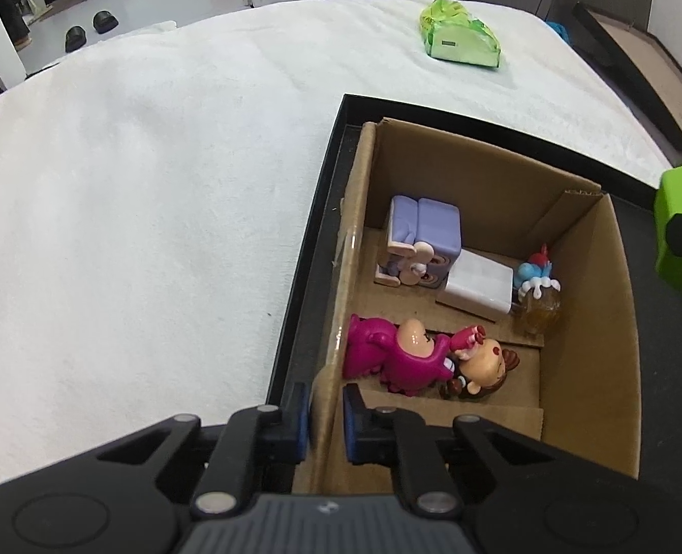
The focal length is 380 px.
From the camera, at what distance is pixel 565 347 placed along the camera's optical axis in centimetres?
21.0

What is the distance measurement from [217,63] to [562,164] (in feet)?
1.331

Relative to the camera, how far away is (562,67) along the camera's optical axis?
46.0 centimetres

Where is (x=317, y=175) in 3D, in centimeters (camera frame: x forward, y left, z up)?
(30.9, 1.9, 8.5)

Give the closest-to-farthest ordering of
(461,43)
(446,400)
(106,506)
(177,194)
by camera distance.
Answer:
1. (106,506)
2. (446,400)
3. (177,194)
4. (461,43)

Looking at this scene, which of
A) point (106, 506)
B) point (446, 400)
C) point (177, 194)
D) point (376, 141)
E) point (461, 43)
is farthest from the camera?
point (461, 43)

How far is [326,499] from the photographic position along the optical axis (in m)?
0.058

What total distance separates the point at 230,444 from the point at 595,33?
865mm

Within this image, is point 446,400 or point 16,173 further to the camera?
point 16,173

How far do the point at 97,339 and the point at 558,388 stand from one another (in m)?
0.319

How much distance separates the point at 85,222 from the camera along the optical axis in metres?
0.279

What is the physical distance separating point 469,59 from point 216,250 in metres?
0.403

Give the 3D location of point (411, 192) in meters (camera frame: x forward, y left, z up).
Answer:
(0.229, -0.044, 0.053)

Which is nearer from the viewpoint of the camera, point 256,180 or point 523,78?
point 256,180

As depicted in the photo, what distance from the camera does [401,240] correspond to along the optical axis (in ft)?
0.700

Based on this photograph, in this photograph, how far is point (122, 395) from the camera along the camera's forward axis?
8.42 inches

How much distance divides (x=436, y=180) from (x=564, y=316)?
0.402ft

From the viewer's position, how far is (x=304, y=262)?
0.242 m

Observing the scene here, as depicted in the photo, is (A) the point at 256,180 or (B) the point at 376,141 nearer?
(B) the point at 376,141

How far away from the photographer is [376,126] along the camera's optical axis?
7.49 inches

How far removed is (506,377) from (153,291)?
254 mm

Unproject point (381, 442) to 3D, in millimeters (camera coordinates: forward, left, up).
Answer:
(94, -11, -44)

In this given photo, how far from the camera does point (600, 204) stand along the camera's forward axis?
0.192 m
